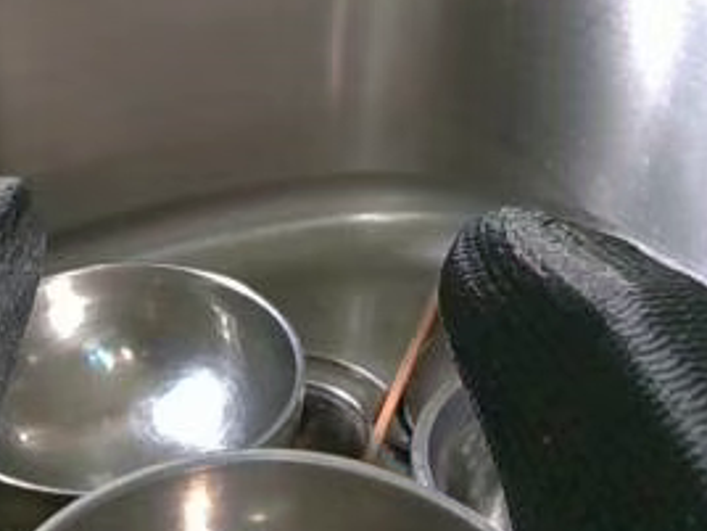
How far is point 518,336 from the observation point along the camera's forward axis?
0.310ft

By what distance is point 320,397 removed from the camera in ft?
1.734

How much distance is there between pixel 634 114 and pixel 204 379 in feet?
0.808

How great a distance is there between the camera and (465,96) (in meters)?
0.573

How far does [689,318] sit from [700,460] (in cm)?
1.3

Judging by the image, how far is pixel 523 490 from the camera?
0.093 m

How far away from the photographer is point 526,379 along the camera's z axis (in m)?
0.093

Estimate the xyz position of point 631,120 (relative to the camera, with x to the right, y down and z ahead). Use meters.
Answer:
(0.133, -0.072, 0.542)

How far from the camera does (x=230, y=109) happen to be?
0.556 meters

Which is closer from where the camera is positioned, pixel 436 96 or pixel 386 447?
pixel 386 447

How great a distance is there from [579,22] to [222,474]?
294 millimetres

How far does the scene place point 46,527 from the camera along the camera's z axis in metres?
0.349

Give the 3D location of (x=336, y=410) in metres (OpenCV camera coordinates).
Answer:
(-0.010, 0.067, 0.524)

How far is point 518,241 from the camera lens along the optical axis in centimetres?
9.8

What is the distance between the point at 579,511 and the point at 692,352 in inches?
0.58

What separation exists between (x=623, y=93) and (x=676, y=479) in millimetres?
491

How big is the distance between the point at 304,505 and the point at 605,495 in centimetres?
31.3

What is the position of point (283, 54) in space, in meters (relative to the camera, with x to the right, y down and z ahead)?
(-0.036, -0.110, 0.554)

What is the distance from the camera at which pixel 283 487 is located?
0.382 metres
